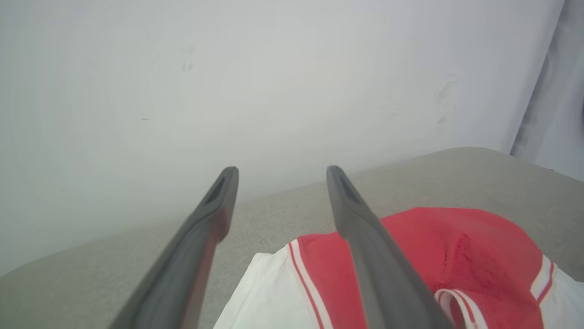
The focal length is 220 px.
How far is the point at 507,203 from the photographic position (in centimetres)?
36.1

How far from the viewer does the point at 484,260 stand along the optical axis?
0.659ft

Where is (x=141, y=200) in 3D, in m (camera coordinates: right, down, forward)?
(-0.349, 0.102, 0.511)

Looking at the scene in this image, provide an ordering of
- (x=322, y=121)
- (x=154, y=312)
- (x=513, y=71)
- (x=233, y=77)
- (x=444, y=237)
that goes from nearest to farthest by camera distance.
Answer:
(x=154, y=312), (x=444, y=237), (x=233, y=77), (x=322, y=121), (x=513, y=71)

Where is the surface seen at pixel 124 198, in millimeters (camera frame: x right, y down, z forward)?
(-379, 93, 498)

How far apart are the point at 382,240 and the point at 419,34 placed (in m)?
0.71

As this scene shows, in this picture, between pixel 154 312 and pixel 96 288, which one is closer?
pixel 154 312

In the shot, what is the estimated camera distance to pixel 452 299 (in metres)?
0.20

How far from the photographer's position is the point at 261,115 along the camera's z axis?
53.1cm

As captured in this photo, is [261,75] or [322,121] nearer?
[261,75]

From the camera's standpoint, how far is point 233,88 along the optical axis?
0.49 metres

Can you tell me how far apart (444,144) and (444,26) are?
381mm

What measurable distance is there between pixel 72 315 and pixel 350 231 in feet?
1.18

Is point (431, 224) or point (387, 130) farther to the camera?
point (387, 130)

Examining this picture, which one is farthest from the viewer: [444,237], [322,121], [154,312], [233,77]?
[322,121]

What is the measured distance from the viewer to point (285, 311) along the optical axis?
0.23m

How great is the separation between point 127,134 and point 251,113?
260 millimetres

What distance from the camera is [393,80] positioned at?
0.61 m

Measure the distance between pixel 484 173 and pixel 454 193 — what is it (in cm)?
12.9

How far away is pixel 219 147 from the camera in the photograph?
1.722 feet

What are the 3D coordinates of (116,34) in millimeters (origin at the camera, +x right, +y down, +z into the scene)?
(-318, -223, 390)

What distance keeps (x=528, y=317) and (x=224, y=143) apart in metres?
0.53

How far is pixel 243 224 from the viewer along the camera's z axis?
37.0cm
